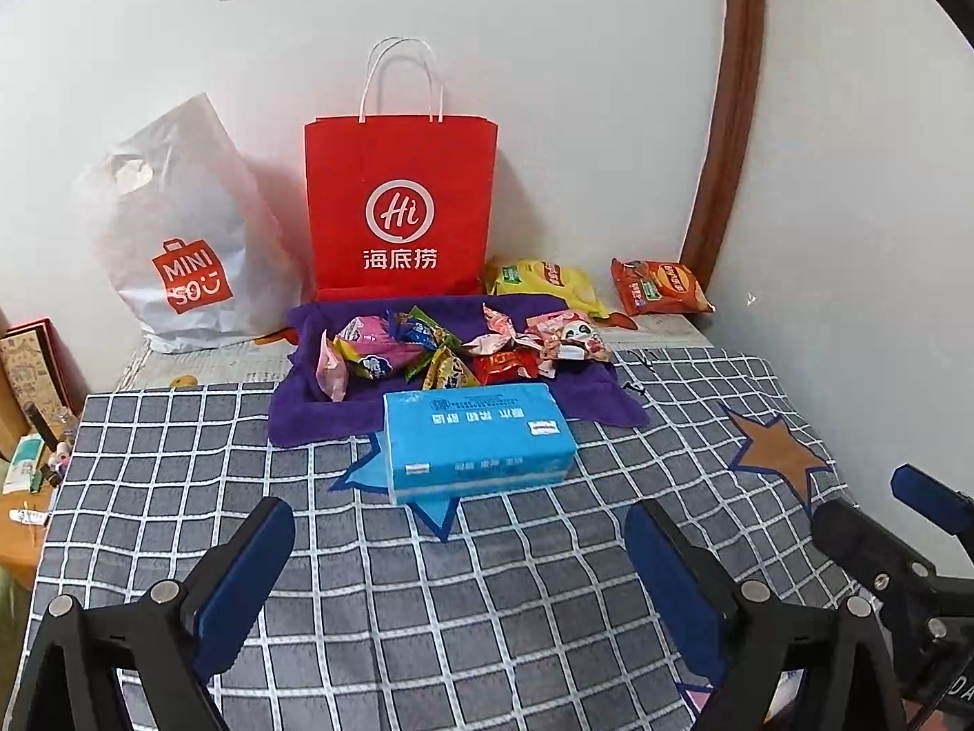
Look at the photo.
Q1. Suppose a robot drags the orange chip packet at (660, 286) a little to the left. Relative to the image, is that away from the centre or toward the centre?
A1. toward the centre

Q2. For the shortest reach from an image edge to the orange chip packet at (660, 286), should the arm enter from the left or right edge?
A2. right

